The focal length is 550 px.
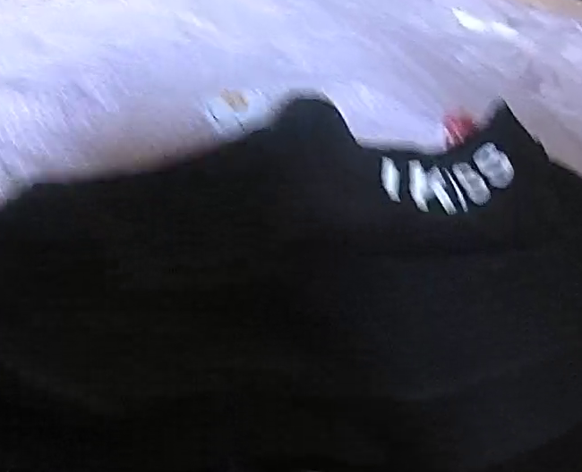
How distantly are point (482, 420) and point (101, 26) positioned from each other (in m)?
0.27

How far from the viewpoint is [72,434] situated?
10.1 cm

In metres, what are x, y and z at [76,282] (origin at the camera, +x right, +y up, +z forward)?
(-0.056, -0.012, 0.136)

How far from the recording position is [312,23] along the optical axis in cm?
36.8

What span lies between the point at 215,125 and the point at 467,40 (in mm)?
314

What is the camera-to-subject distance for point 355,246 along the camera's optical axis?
0.20m

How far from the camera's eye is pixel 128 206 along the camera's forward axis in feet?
0.55

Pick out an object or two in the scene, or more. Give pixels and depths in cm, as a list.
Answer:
- garment (312, 309): 16.3 cm

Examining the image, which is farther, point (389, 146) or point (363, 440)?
point (389, 146)

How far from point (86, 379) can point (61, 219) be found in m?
0.05

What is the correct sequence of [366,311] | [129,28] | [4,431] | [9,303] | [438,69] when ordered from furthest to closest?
[438,69], [129,28], [366,311], [9,303], [4,431]

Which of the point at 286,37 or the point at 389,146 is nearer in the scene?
the point at 389,146

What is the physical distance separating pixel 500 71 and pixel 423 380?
353mm

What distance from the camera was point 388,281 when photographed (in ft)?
0.61

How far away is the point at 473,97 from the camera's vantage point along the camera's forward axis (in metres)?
0.36

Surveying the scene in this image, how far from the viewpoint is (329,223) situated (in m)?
0.20

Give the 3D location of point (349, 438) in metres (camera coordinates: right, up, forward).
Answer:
(0.017, -0.050, 0.134)

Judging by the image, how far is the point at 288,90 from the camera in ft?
0.94
